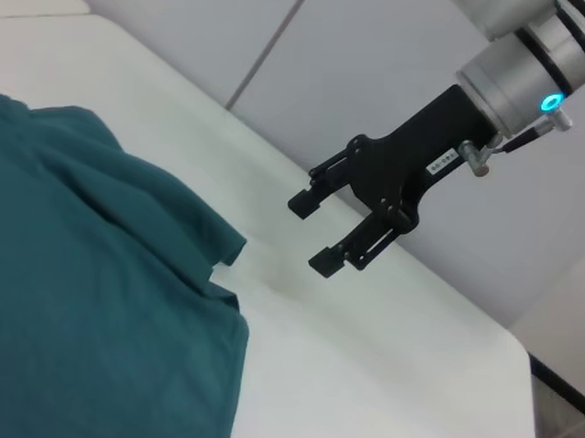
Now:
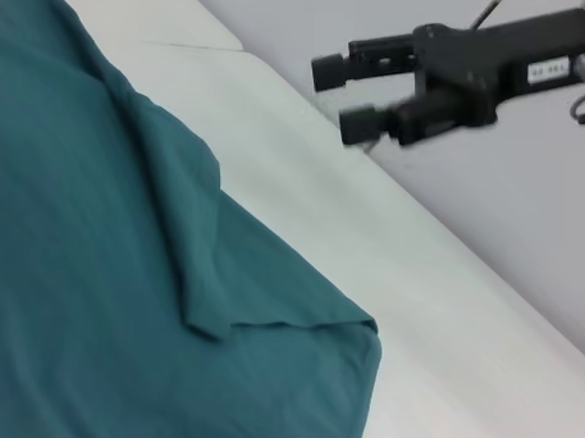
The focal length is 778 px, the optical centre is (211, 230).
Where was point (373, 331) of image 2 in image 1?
[235, 309]
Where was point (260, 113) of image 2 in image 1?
[114, 84]
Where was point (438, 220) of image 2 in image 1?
[304, 172]
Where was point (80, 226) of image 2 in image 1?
out of view
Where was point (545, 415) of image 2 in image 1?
[413, 358]
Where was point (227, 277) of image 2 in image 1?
[84, 278]
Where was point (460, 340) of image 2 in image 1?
[328, 296]
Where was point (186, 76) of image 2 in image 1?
[29, 53]
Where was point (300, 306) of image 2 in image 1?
[164, 295]
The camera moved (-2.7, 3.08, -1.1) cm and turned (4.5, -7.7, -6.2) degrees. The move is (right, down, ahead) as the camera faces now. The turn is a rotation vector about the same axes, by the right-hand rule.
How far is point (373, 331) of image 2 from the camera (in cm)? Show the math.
Match in image 1: (235, 309)
Lens distortion: small
Corrected for the turn = (235, 309) rotated by (-4.5, 7.7, 6.2) degrees = (329, 381)
Parallax in y = 381 - 331 = 50 px
Pixels from centre = 381 - 230 = 151 px
Depth = (focal length · move down - pixels from centre · move ahead) / parallax = (778 · 3.08 - 151 · (-1.1)) / 50 = (2396.24 - (-166.1)) / 50 = 2562.34 / 50 = 51.2 cm
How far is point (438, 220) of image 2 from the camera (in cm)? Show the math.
Match in image 1: (304, 172)
Lens distortion: small
Corrected for the turn = (304, 172) rotated by (-4.5, 7.7, 6.2) degrees = (415, 249)
Parallax in y = 249 - 220 = 29 px
Pixels from centre = 249 - 230 = 19 px
Depth = (focal length · move down - pixels from centre · move ahead) / parallax = (778 · 3.08 - 19 · (-1.1)) / 29 = (2396.24 - (-20.9)) / 29 = 2417.14 / 29 = 83.3 cm
